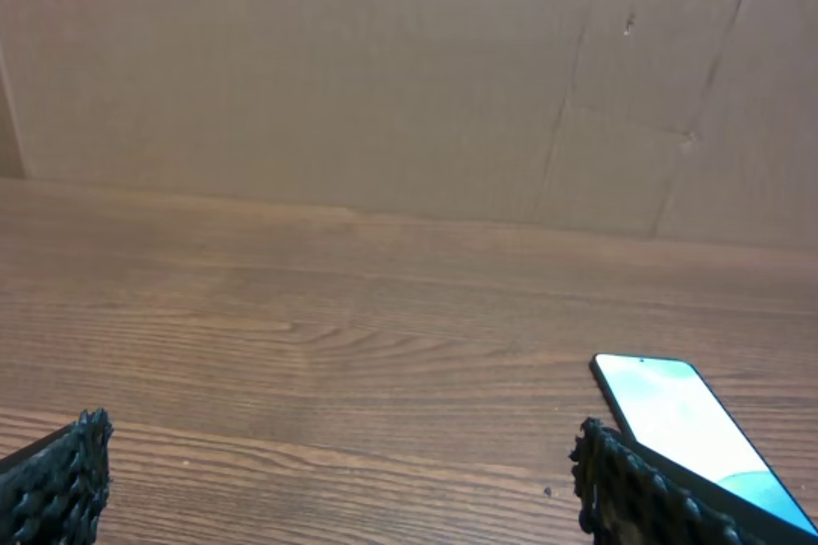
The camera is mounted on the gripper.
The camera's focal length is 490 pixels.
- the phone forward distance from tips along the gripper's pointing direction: 7 inches
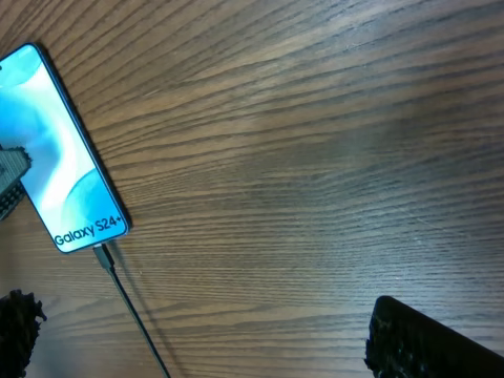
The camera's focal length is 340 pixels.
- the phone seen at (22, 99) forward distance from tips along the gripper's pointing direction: 8 inches
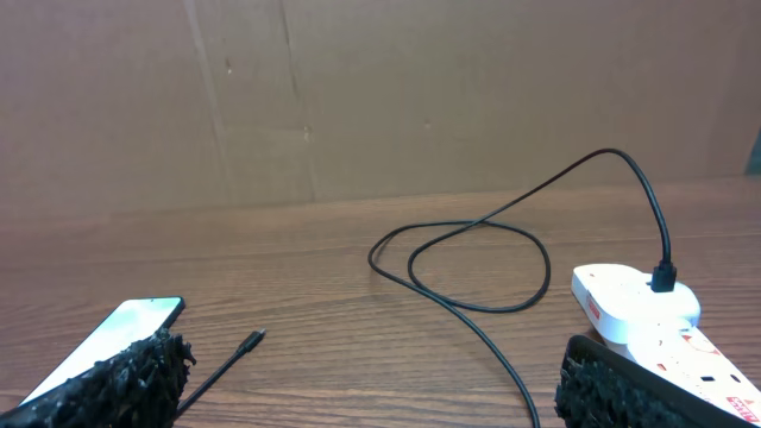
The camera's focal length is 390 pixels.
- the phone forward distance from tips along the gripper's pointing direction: 10 inches
